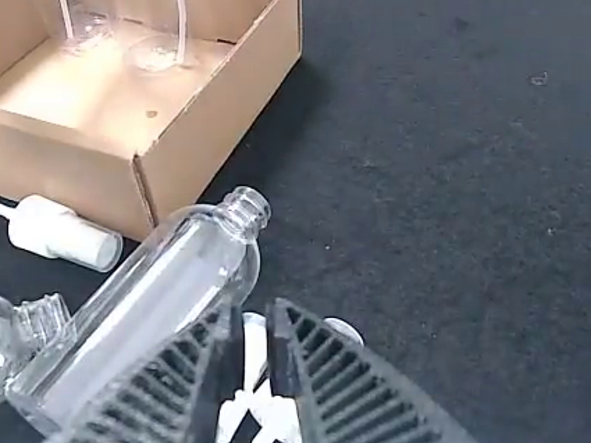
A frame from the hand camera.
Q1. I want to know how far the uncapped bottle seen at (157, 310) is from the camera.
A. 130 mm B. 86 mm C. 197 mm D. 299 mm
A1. C.

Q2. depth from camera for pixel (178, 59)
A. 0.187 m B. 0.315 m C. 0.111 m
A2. B.

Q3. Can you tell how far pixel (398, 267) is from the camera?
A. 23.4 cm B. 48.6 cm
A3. A.

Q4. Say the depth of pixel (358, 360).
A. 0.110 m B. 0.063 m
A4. A.

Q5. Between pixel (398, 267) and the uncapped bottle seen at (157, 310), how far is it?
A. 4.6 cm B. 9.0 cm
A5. B.

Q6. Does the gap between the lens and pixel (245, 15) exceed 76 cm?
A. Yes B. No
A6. B.

